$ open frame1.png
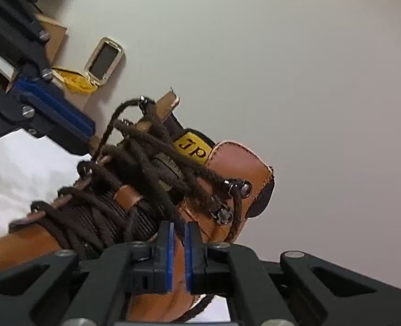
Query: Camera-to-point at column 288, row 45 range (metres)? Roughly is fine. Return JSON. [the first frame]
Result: {"estimate_m": 1.7}
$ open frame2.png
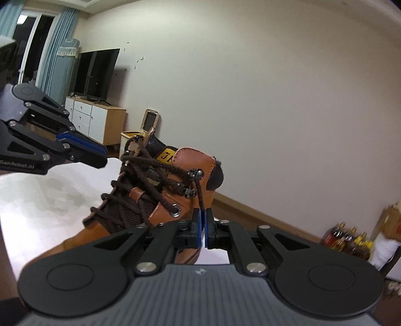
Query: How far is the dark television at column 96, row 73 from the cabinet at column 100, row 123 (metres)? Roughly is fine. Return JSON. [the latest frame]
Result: {"estimate_m": 0.9}
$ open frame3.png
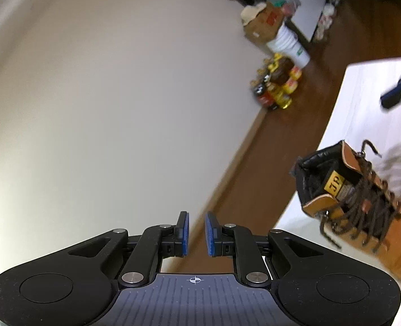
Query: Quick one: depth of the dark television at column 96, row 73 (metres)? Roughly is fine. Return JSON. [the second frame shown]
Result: {"estimate_m": 2.2}
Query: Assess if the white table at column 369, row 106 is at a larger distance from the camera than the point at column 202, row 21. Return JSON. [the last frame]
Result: {"estimate": false}
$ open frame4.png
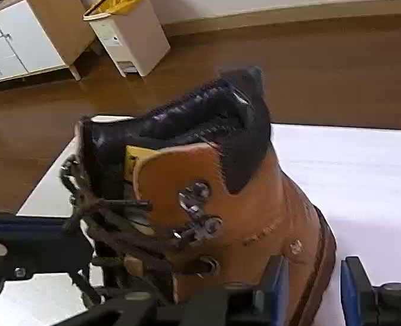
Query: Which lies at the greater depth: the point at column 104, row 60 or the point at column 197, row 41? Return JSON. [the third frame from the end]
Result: {"estimate": "point at column 104, row 60"}
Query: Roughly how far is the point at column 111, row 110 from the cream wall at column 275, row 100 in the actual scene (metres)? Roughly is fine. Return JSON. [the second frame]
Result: {"estimate_m": 1.8}
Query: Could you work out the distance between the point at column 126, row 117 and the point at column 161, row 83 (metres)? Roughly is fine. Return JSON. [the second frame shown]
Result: {"estimate_m": 0.7}
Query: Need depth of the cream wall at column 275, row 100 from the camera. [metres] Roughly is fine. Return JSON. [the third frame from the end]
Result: {"estimate_m": 1.5}
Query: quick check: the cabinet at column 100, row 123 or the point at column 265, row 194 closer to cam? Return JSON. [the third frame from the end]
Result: {"estimate": "point at column 265, row 194"}
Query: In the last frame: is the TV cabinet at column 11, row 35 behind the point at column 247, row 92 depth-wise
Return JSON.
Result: {"estimate": true}
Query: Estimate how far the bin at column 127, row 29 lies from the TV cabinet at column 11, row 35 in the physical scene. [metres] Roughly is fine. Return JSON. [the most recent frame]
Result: {"estimate_m": 0.8}
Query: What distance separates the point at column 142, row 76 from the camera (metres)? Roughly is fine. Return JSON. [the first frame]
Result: {"estimate_m": 2.0}
